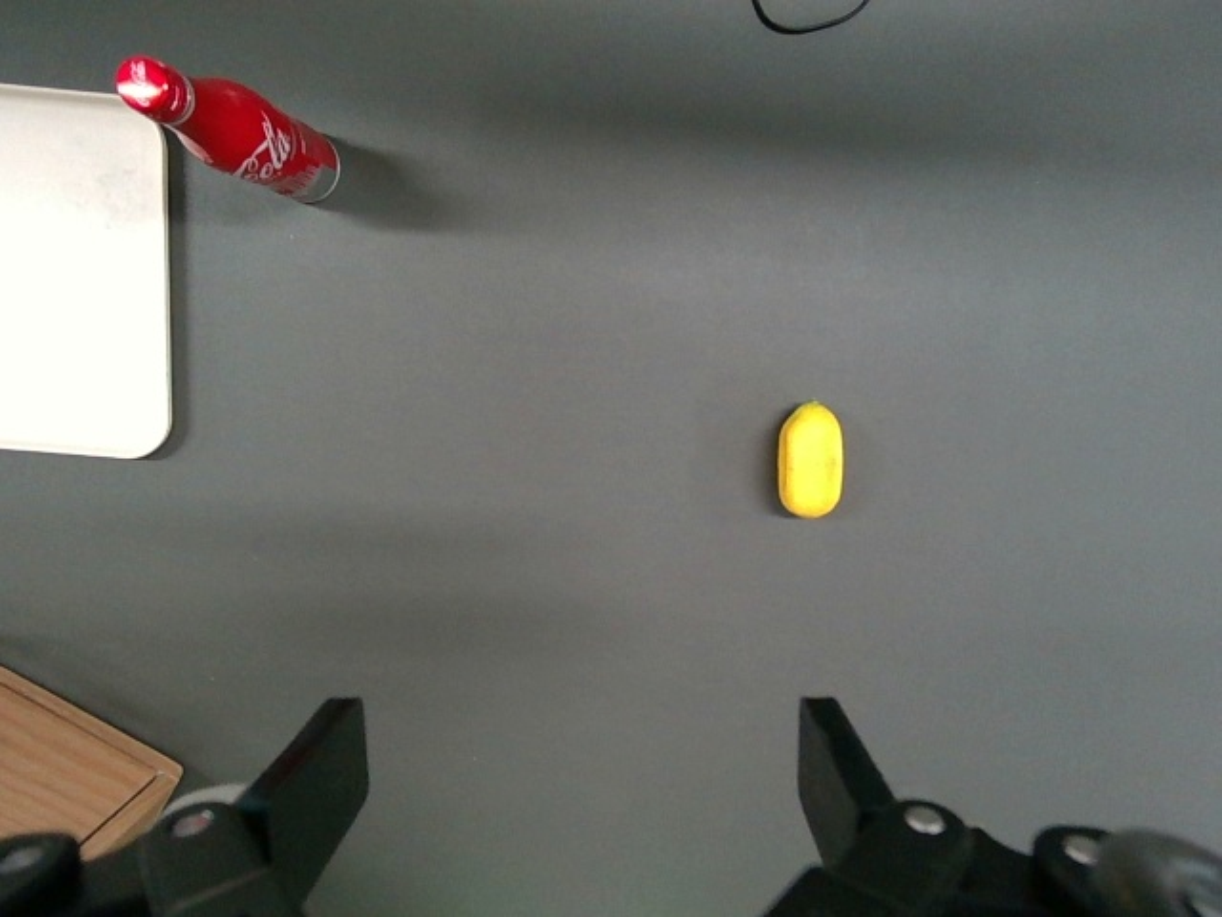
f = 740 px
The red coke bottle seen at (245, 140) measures 5 centimetres across.
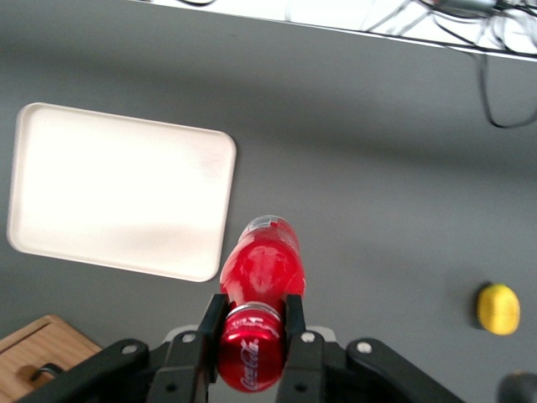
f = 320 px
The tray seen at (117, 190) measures 27 centimetres across.
